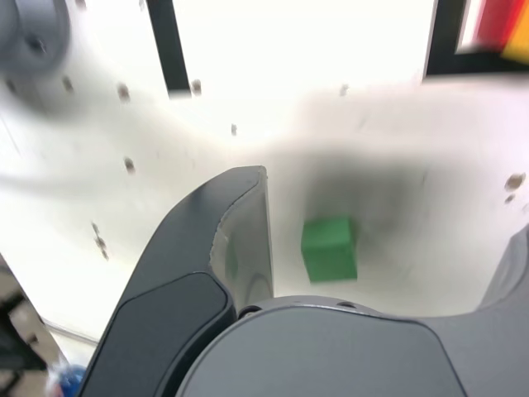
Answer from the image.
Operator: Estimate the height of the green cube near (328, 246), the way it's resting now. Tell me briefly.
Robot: As it sits, the green cube near (328, 246) is 3.2cm tall.
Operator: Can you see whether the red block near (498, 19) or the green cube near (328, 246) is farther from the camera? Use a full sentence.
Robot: Of the two, the red block near (498, 19) and the green cube near (328, 246), the farther is the green cube.
